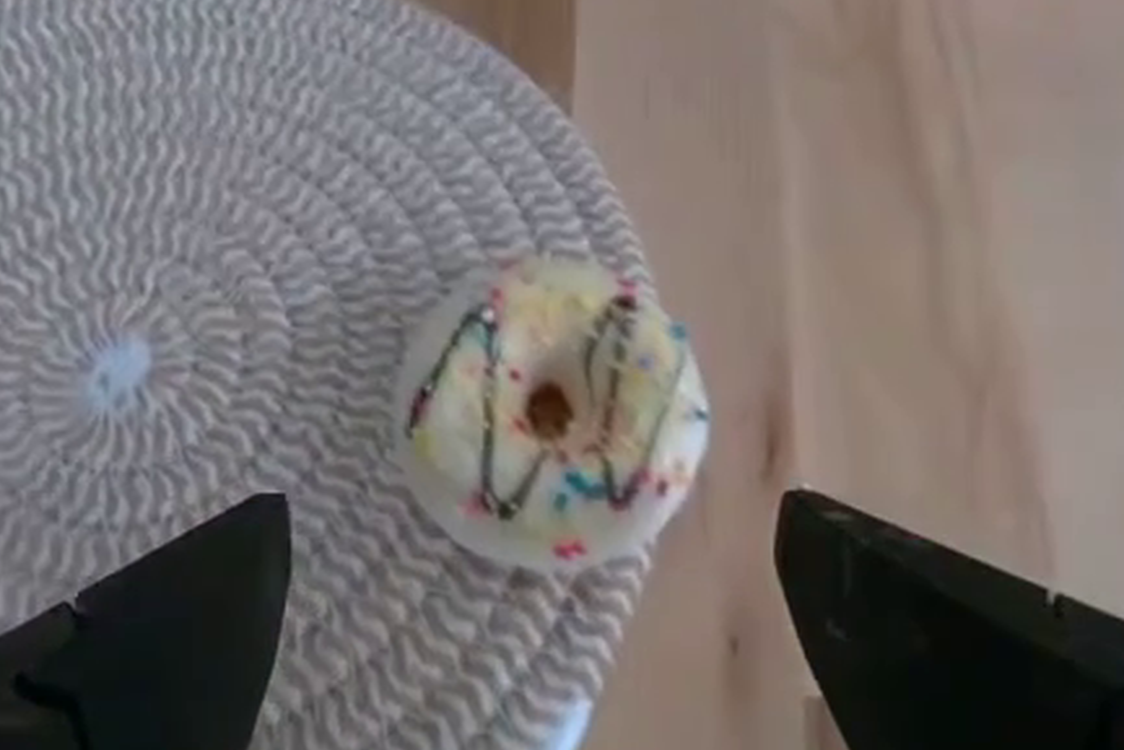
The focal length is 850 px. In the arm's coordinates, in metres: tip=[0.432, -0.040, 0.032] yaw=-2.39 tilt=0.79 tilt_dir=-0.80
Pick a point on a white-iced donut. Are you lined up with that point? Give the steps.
White-iced donut: at (556, 413)
Where the gripper would land, going straight down: (541, 551)
Error right in the picture ≈ 0.003 m
Error up in the picture ≈ 0.019 m
Picture right, in the arm's axes = (cos(yaw), sin(yaw)) = (cos(-2.39), sin(-2.39)) = (-0.731, -0.683)
Picture up, in the arm's axes = (-sin(yaw), cos(yaw)) = (0.683, -0.731)
Move = error right · picture right + error up · picture up = 0.003 · (-0.731, -0.683) + 0.019 · (0.683, -0.731) = (0.011, -0.016) m
New position = tip + move = (0.432, -0.040) + (0.011, -0.016) = (0.443, -0.056) m
Length of the move = √(0.011² + (-0.016)²) = 0.019 m
Lined up (within 0.02 m)? 0.019 < 0.02, so yes
